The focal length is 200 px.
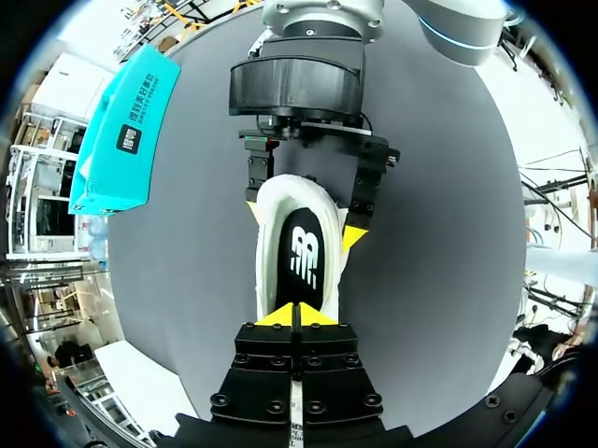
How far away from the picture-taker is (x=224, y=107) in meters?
0.281

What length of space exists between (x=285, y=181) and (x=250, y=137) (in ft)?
0.228

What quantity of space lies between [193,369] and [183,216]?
0.315 metres

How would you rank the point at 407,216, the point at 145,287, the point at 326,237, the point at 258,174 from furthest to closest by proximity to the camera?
the point at 145,287, the point at 407,216, the point at 258,174, the point at 326,237

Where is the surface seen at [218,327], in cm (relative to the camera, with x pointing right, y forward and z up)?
(-12.7, 27.1, -15.8)

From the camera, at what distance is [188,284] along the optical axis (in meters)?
0.289

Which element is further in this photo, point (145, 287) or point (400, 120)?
point (145, 287)

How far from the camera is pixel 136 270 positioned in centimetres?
33.9

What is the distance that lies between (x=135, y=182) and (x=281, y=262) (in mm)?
344

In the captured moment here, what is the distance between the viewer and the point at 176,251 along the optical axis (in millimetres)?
297

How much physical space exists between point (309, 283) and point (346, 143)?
134 millimetres

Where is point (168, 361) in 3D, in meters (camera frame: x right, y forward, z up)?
(-0.307, 0.316, -0.317)

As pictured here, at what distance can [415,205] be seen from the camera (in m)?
0.204

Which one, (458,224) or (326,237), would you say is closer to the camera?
(326,237)

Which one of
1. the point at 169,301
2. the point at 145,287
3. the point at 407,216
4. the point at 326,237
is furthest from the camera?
the point at 145,287

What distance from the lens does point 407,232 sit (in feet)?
0.675

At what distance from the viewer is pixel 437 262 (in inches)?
7.62

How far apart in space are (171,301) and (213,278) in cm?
13.3

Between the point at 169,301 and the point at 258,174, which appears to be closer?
the point at 258,174

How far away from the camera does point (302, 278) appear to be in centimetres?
19.5

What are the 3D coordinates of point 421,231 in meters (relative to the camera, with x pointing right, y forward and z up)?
(0.147, 0.201, -0.004)

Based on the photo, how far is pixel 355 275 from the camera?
0.724 ft

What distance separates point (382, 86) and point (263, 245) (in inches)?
10.77
